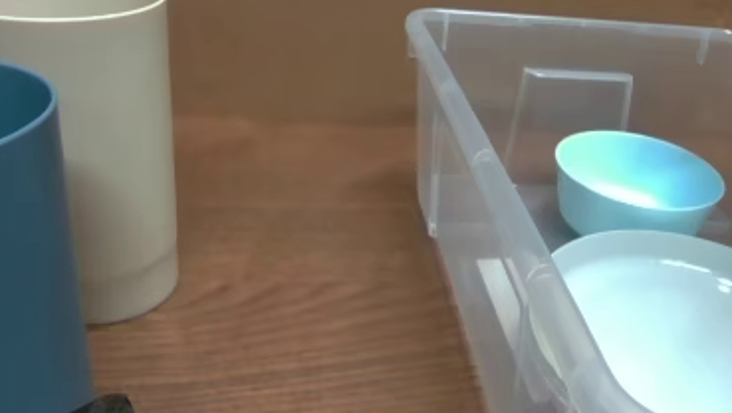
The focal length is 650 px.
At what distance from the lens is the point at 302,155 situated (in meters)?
0.555

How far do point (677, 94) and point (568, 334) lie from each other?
395 millimetres

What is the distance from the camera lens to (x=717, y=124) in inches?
19.62

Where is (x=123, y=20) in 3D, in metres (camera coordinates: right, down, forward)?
(-0.101, -0.079, 0.290)

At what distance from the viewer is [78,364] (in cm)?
25.8

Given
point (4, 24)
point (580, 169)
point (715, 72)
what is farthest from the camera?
point (715, 72)

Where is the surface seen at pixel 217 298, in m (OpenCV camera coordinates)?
(-0.084, 0.054, 0.391)

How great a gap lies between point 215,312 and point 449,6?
342mm

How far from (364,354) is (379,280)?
0.066 m

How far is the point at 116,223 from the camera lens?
33.9 cm

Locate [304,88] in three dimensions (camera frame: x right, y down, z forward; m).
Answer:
(-0.054, -0.109, 0.608)

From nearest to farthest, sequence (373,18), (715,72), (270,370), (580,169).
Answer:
(270,370) → (580,169) → (715,72) → (373,18)

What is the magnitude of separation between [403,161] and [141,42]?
0.284 meters

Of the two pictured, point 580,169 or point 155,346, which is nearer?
point 155,346

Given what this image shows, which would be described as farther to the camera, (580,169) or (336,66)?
(336,66)

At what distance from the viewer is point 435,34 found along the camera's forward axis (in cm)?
45.9

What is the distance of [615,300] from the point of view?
36.8cm

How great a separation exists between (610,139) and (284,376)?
28.4 cm

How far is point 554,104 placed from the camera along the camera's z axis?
0.493 meters

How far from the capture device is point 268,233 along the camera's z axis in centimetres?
45.1

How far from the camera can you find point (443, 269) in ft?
1.380

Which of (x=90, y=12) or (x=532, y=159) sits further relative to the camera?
(x=532, y=159)

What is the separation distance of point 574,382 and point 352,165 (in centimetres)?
39.7
